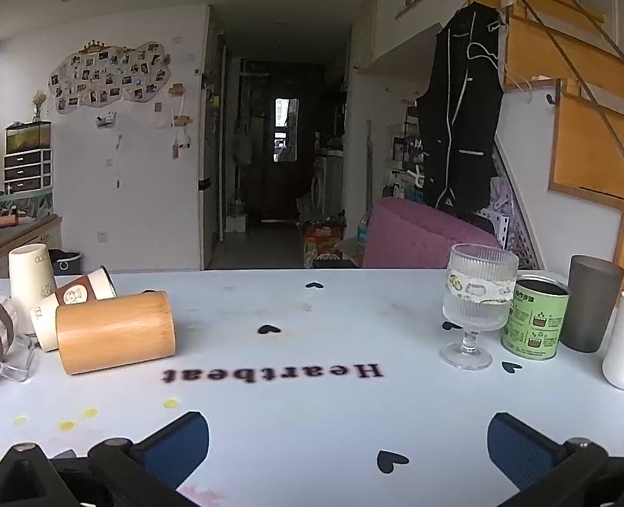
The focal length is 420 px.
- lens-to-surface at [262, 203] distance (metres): 4.5
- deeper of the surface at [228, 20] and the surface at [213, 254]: surface at [213, 254]
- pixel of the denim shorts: Denim shorts not found.
